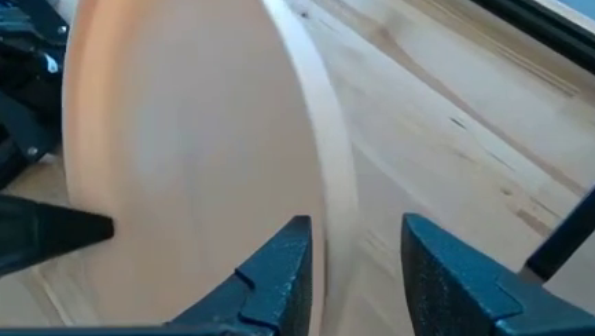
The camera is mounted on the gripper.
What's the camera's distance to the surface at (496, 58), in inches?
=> Approximately 15.8 inches.
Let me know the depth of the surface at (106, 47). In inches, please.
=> It's about 9.4 inches away.
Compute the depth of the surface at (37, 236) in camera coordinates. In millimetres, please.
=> Somewhere near 216 millimetres.
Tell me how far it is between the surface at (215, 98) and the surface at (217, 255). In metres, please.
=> About 0.068 metres apart.
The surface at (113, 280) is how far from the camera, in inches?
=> Its depth is about 9.6 inches.
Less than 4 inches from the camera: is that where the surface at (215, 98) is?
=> No
